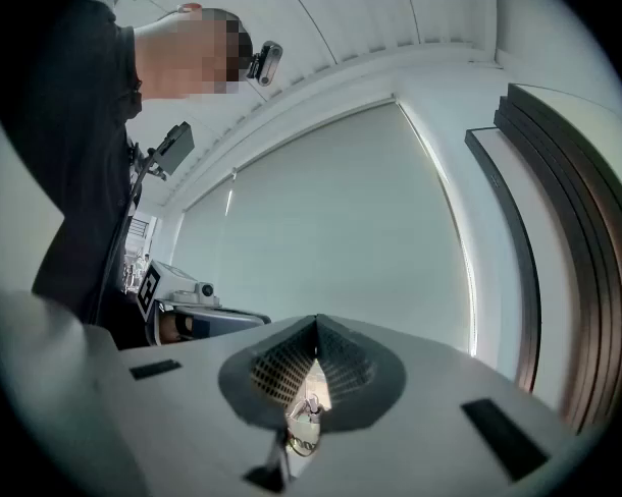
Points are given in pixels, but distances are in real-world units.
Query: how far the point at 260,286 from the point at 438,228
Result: They're about 114.3 cm apart.
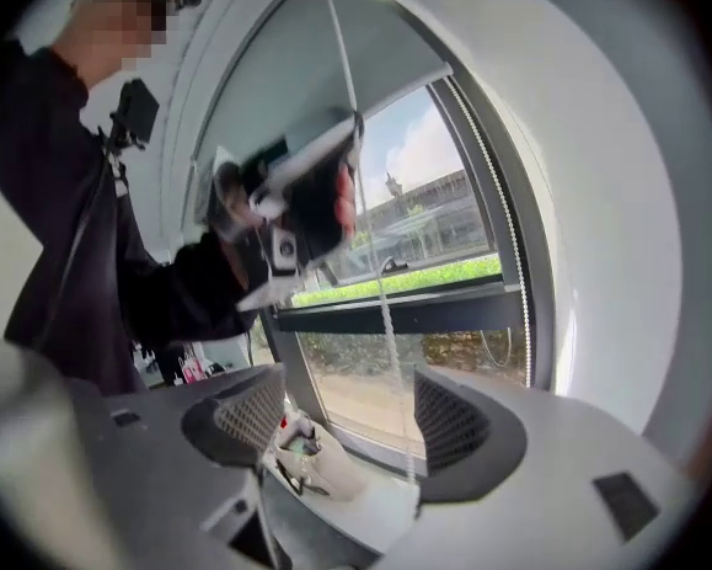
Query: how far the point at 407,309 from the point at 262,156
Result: They're about 37.5 cm apart.
